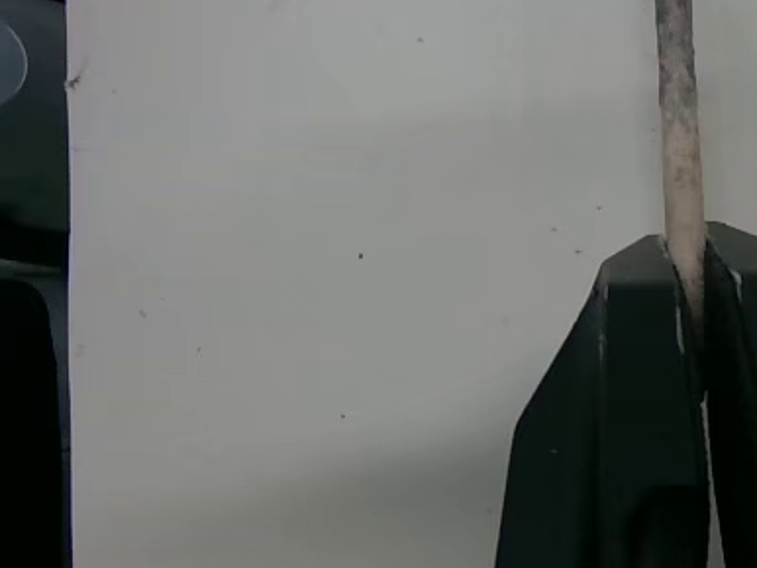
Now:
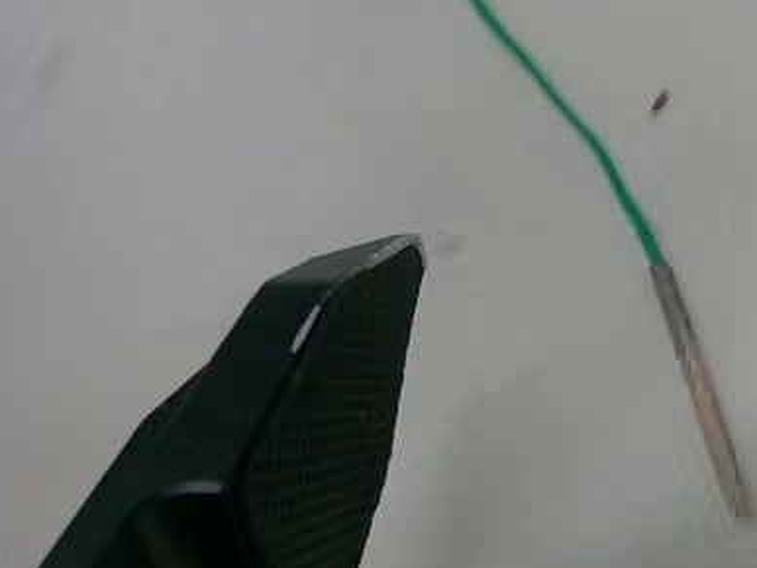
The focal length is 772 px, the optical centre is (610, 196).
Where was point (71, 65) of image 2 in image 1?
out of view
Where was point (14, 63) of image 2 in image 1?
out of view
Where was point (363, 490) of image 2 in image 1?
on the gripper
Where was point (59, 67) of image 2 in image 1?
out of view
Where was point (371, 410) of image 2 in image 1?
on the gripper
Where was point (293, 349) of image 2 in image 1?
on the gripper
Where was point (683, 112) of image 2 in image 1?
out of view
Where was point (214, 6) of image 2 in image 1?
out of view
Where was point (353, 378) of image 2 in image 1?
on the gripper
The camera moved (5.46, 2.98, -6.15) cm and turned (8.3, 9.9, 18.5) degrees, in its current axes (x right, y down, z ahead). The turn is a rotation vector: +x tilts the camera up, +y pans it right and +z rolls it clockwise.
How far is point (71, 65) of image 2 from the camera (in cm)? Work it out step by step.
Same point in image 1: out of view, so can't triangulate
Depth by eye ≈ 18.9 cm
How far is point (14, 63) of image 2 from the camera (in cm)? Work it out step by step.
Same point in image 1: out of view, so can't triangulate
Depth by eye ≈ 18.9 cm
